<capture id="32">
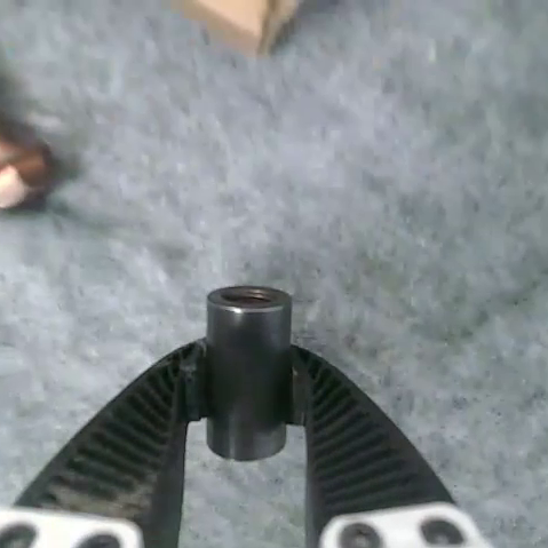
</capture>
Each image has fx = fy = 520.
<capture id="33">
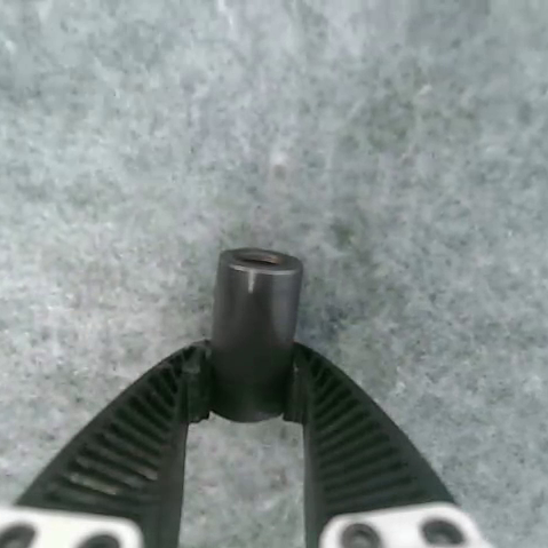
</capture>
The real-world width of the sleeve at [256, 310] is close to 2 cm.
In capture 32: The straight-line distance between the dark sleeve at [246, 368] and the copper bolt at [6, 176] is 7 cm.
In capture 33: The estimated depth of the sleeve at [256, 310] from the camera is 11 cm.
